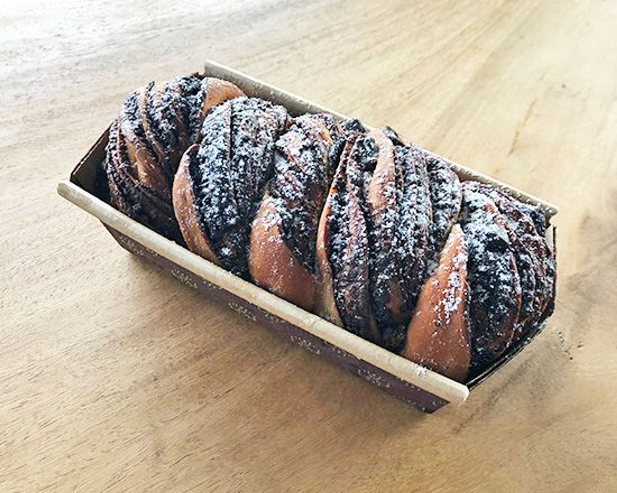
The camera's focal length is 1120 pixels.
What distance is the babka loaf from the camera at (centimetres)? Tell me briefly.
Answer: From the lens, the babka loaf is about 47.9 cm away.
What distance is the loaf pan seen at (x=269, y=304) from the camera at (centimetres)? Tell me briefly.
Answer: From the lens, the loaf pan seen at (x=269, y=304) is about 47.5 cm away.
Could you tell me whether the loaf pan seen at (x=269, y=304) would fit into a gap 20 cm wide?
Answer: Yes
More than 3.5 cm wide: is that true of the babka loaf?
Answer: Yes
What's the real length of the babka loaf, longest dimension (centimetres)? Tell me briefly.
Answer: The physical length of the babka loaf comes to roughly 20.6 cm.
